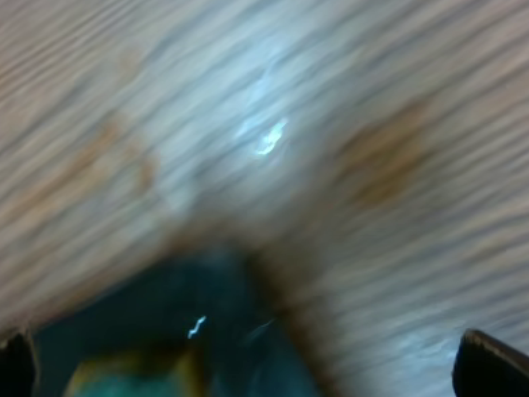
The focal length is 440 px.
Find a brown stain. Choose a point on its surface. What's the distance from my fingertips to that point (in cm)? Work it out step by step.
Where the fingertips would meet: at (242, 352), depth ≈ 9.5 cm
Brown stain: at (379, 158), depth ≈ 16.8 cm
Ahead = object depth - fingertip depth = 16.8 - 9.5 = 7.3 cm
Right of the fingertips ≈ 5.3 cm
Down from the fingertips ≈ -4.7 cm
Distance = √(ahead² + right² + down²) = √(7.3² + 5.3² + (-4.7)²) = 10.2 cm
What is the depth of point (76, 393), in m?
0.173
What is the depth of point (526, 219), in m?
0.164
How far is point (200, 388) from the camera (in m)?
0.177
